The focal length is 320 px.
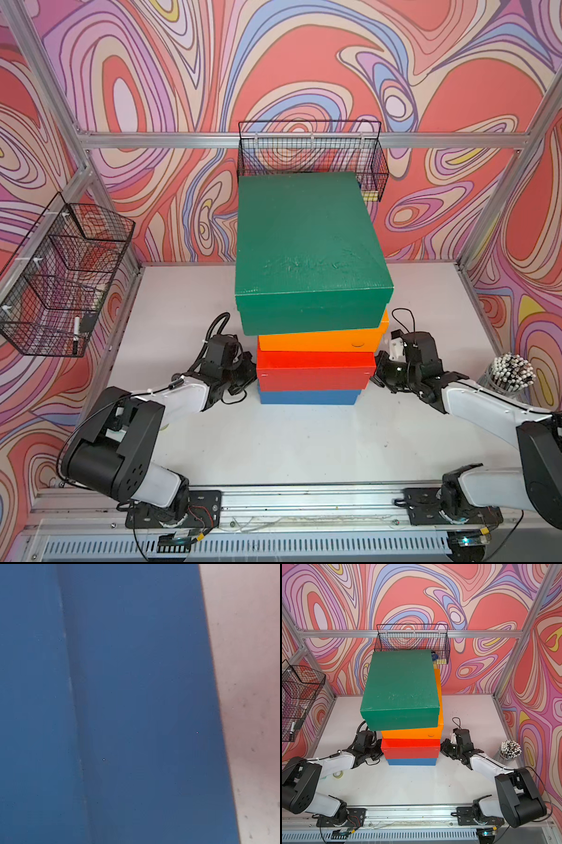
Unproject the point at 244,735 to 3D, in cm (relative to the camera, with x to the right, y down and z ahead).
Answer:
(4.5, 1.3, 13.6)

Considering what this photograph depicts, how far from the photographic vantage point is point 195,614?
14.5 cm

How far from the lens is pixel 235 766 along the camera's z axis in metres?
0.139

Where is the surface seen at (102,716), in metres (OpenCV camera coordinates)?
(-0.012, 0.004, 0.102)

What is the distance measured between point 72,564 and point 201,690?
68 millimetres

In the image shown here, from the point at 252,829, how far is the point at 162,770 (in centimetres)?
5.2

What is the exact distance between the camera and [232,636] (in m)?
0.142

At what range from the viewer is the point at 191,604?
14.4cm

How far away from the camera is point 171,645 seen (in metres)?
0.130

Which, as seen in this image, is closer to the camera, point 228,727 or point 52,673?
point 52,673

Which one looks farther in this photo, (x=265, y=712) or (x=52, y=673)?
(x=265, y=712)

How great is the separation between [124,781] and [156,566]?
0.083 m

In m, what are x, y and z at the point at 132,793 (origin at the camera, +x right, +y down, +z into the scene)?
(-0.002, 0.028, 0.104)

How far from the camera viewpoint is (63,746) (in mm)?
88

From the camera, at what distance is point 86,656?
103 mm

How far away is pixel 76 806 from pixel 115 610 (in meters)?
0.064

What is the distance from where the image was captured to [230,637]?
14.3 cm

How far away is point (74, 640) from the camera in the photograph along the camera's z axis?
101 mm
